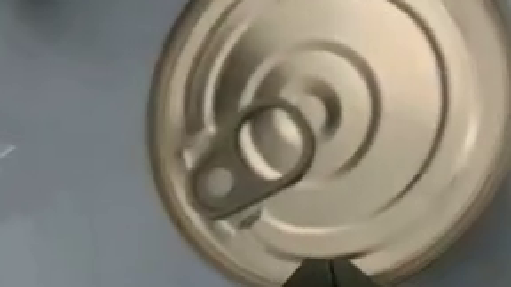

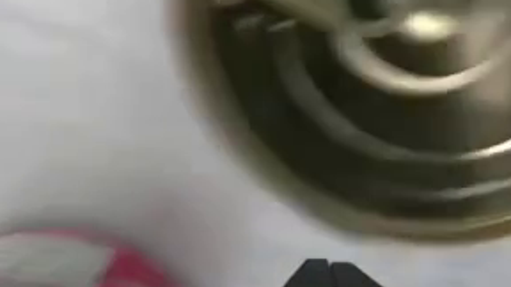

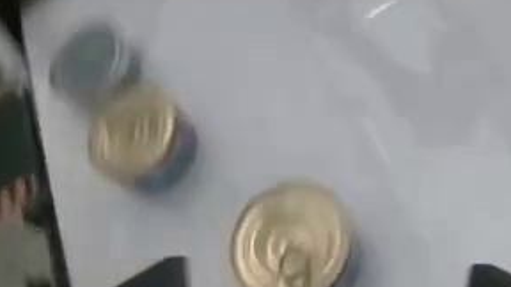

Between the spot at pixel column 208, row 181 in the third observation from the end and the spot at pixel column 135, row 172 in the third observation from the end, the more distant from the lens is the spot at pixel column 135, row 172 in the third observation from the end.
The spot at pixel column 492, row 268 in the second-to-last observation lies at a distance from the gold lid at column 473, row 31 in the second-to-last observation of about 6.7 cm.
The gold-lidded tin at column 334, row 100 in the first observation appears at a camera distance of 12.6 cm.
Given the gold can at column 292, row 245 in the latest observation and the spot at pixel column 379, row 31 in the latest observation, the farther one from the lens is the spot at pixel column 379, row 31 in the latest observation.
